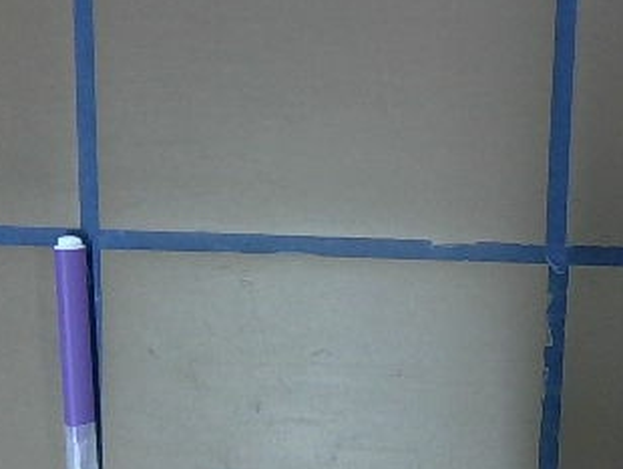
Question: What's the distance from my viewpoint to the spot at pixel (9, 105)? No need to be exact. Reply in plain English.
Answer: 51 cm.

Question: What's the distance from my viewpoint to the spot at pixel (585, 250)? No need to be exact. Reply in plain English.
Answer: 46 cm.

Question: What's the distance from my viewpoint to the spot at pixel (615, 127)? No need to be exact. Reply in plain English.
Answer: 45 cm.

Question: What's the distance from my viewpoint to the spot at pixel (473, 242)? No need to be exact. Reply in plain English.
Answer: 47 cm.

Question: What's the distance from my viewpoint to the spot at pixel (607, 153)? No need to be exact. Reply in plain English.
Answer: 45 cm.

Question: What's the distance from my viewpoint to the spot at pixel (392, 93)? No need to be exact. Reply in plain English.
Answer: 47 cm.

Question: Quick check: how far is the spot at pixel (65, 27) from the spot at pixel (9, 105)? No need to be exact. Reply in plain English.
Answer: It comes to 5 cm.

